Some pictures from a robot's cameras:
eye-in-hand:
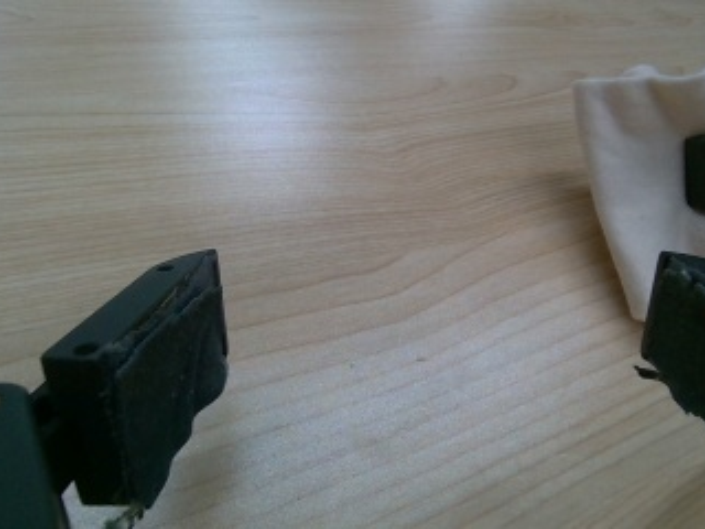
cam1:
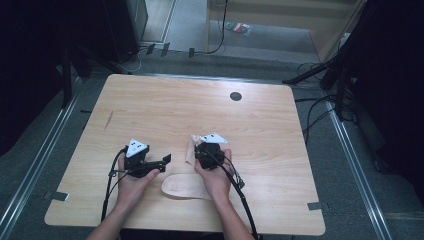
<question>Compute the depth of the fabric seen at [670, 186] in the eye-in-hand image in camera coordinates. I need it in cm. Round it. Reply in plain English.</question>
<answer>It's about 16 centimeters away.</answer>
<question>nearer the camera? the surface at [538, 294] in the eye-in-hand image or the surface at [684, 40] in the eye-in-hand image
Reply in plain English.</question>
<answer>It's the surface at [538, 294] in the eye-in-hand image.</answer>
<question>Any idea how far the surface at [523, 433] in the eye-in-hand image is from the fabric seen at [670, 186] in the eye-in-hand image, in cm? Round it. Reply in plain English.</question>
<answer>My estimate is 10 centimeters.</answer>
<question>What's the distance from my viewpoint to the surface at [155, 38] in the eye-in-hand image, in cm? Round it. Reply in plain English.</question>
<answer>Its depth is about 21 centimeters.</answer>
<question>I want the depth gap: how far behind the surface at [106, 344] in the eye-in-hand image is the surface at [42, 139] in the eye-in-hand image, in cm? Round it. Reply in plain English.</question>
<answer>It's 9 centimeters deeper.</answer>
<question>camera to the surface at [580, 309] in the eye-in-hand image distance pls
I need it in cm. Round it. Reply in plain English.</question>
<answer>The camera is 15 centimeters from the surface at [580, 309] in the eye-in-hand image.</answer>
